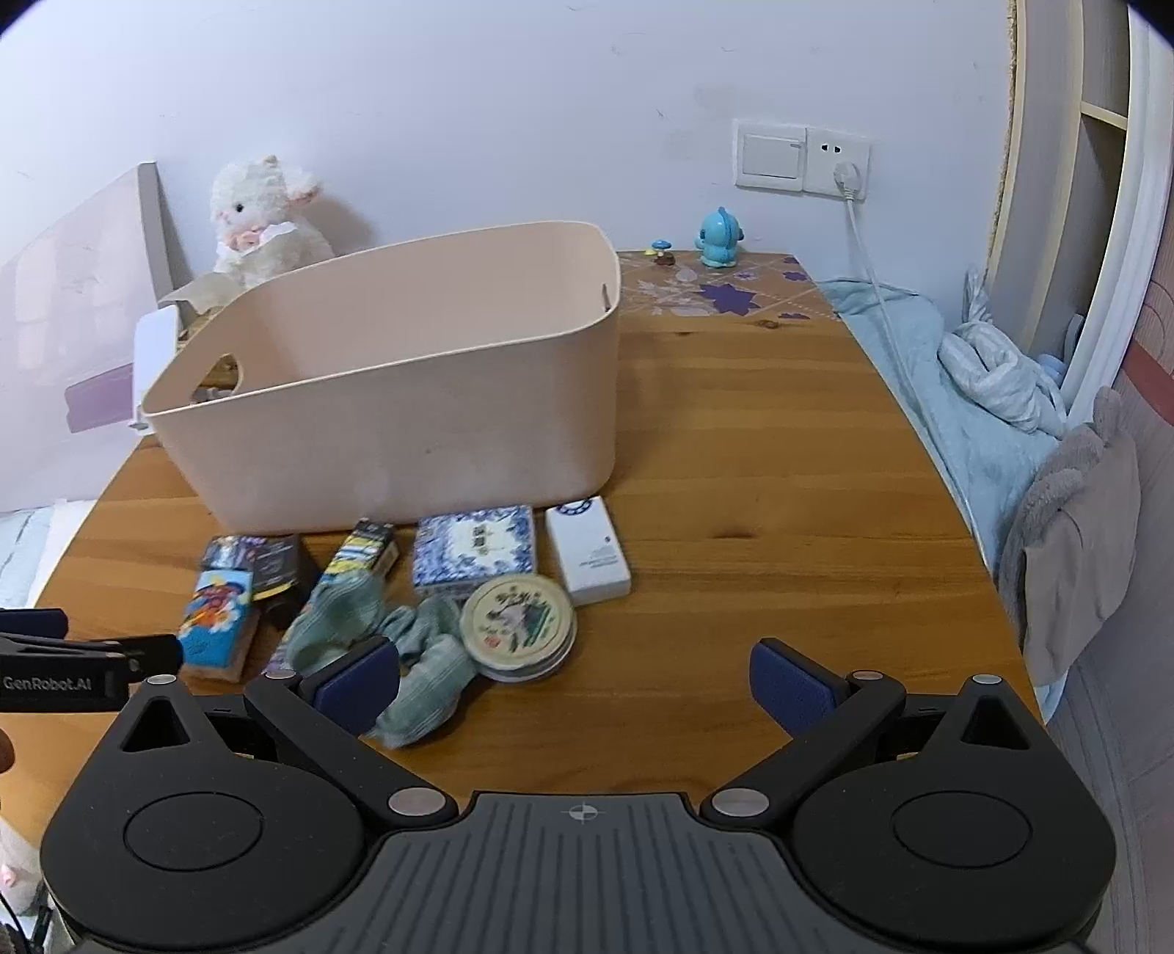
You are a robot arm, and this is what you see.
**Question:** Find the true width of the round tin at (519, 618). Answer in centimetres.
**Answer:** 5.2 cm.

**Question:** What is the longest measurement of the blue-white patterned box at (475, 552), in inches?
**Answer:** 2.5 in.

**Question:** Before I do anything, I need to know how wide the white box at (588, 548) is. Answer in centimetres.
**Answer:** 3.3 cm.

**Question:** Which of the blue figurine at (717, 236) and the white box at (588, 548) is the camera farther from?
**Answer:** The blue figurine.

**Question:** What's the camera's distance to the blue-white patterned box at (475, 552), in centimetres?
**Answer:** 27.4 cm.

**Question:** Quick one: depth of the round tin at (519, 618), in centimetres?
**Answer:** 24.7 cm.

